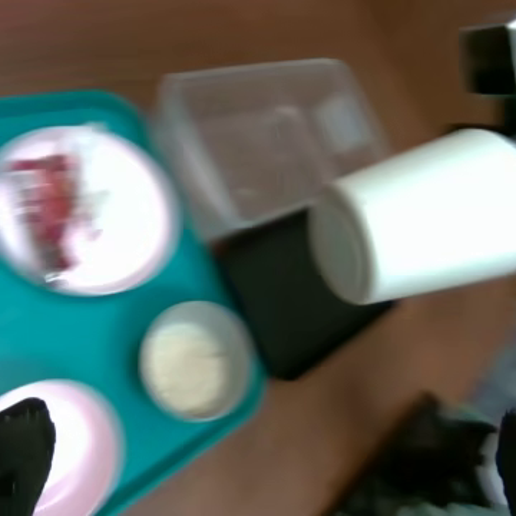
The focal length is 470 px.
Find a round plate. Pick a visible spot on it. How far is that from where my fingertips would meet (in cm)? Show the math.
Where the fingertips would meet: pixel (272, 424), depth ≈ 9.5 cm
Round plate: pixel (113, 241), depth ≈ 49.6 cm
Forward = object depth - fingertip depth = 49.6 - 9.5 = 40.1 cm
Right of the fingertips ≈ -17.3 cm
Down from the fingertips ≈ -5.2 cm
Total distance = sqrt(forward^2 + right^2 + down^2) = sqrt(40.1^2 + (-17.3)^2 + (-5.2)^2) = 44.0 cm
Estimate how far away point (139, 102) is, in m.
0.580
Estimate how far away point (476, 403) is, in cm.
79.1
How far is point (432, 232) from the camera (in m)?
0.214
